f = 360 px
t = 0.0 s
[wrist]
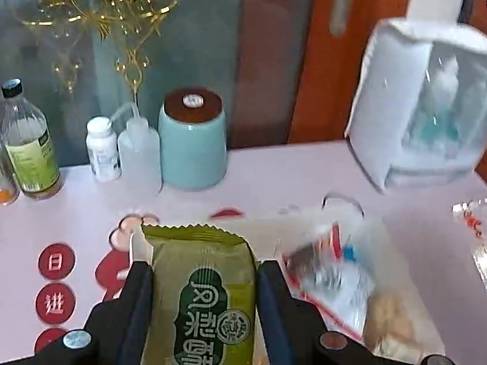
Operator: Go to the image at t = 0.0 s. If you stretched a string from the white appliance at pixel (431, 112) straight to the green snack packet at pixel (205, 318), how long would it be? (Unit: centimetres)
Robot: 55.8 cm.
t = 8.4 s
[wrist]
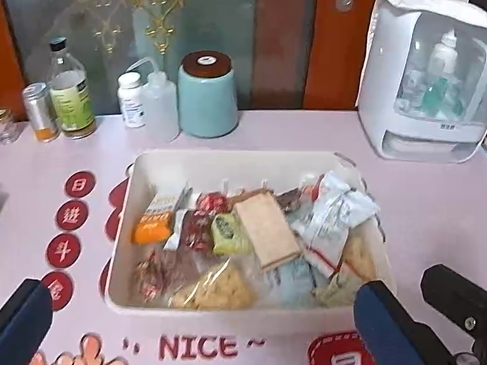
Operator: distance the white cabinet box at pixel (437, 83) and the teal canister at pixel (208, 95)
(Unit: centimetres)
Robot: 40.3 cm.
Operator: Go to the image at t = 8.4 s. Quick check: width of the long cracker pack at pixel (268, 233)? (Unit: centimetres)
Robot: 5.5 cm.
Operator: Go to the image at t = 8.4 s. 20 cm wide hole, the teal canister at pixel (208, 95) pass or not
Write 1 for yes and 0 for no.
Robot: 1
